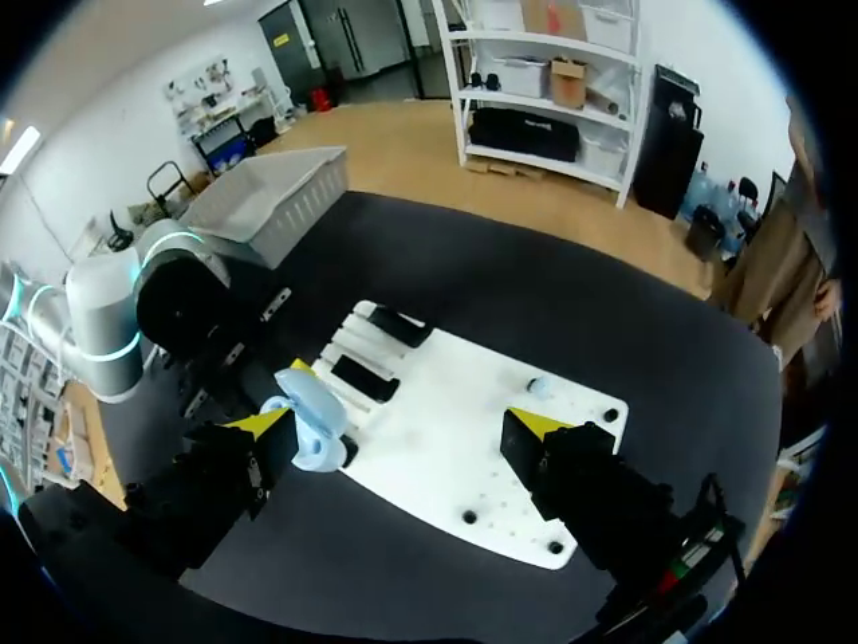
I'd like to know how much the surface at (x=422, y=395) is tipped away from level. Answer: 0°
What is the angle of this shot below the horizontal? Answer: 59°
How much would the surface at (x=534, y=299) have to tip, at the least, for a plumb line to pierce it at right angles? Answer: 0°
